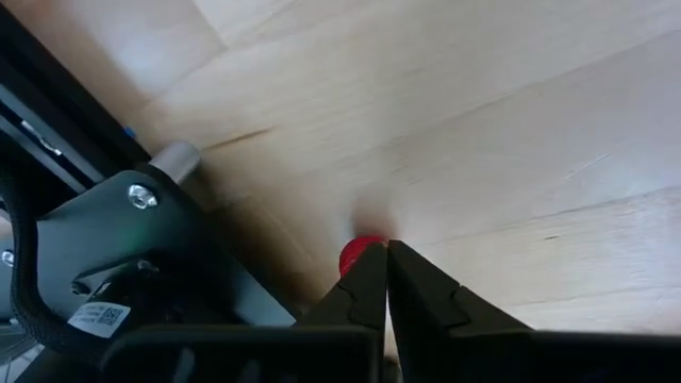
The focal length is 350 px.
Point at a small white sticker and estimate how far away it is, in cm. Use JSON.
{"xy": [98, 317], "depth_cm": 12.2}
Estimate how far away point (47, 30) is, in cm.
10.8
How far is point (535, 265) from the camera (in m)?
0.135
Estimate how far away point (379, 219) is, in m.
0.134
